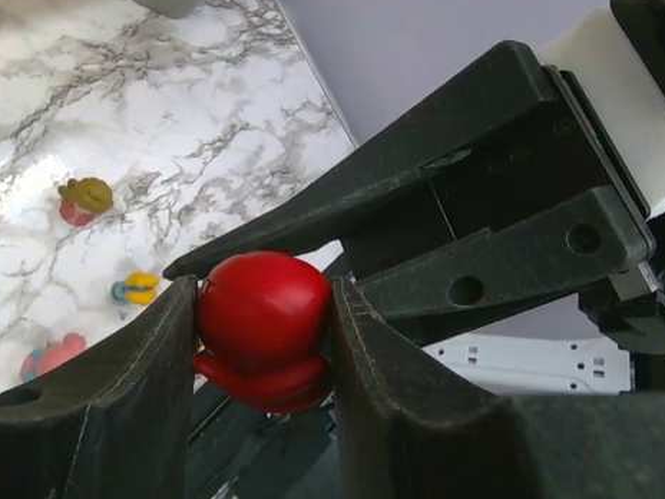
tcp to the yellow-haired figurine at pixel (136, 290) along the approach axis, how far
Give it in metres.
~0.195 metres
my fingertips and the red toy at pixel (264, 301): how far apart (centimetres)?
~2.1 centimetres
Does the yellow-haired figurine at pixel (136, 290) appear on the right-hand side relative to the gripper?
no
